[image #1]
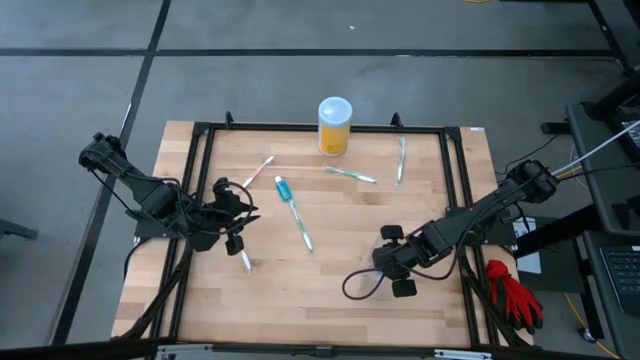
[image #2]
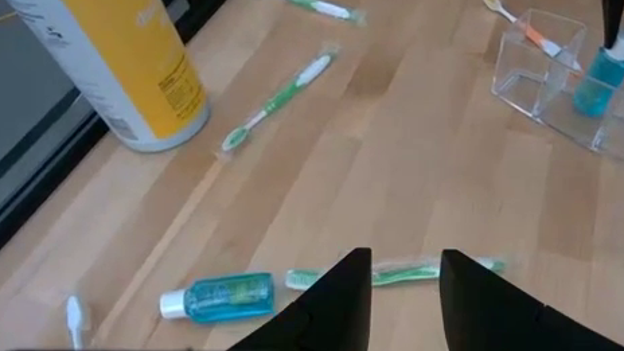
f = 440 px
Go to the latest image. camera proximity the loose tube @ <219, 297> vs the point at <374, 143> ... The loose tube @ <219, 297>.
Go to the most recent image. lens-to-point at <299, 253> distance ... 395 mm.
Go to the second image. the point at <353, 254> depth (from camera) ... 100 mm.
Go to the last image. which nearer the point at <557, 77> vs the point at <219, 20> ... The point at <557, 77>.
